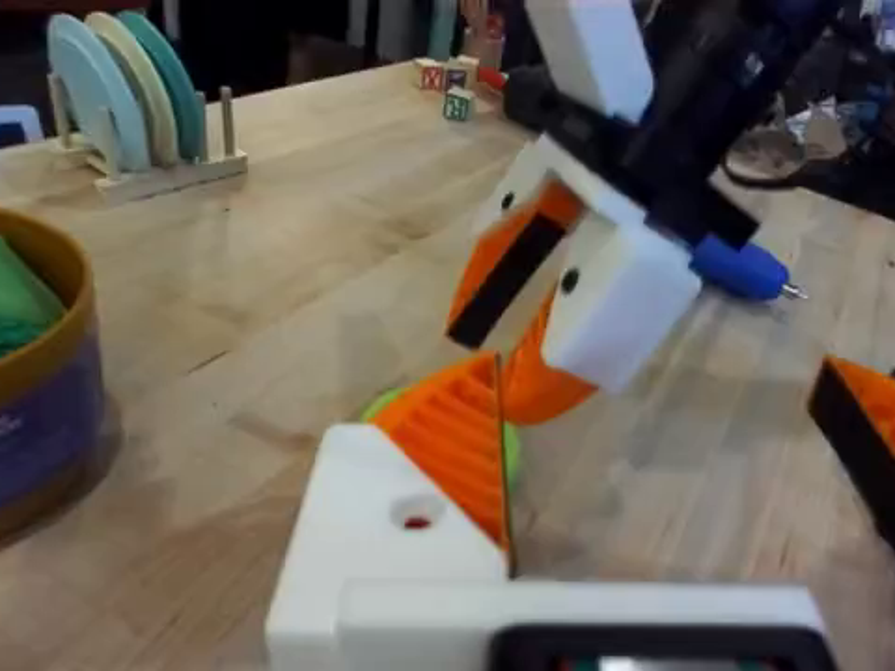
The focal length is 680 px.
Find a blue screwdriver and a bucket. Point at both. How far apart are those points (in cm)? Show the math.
Blue screwdriver: at (743, 271), depth ~ 58.6 cm
Bucket: at (10, 418), depth ~ 25.2 cm
Difference across the image ~ 40.0 cm
Depth difference = 58.6 - 25.2 = 33.4 cm
Distance = sqrt(difference across the image**2 + depth difference**2) = sqrt(40.0**2 + 33.4**2) = 52.1 cm
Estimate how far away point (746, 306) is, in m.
0.598
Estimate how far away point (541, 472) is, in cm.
38.7
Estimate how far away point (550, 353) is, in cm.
25.3
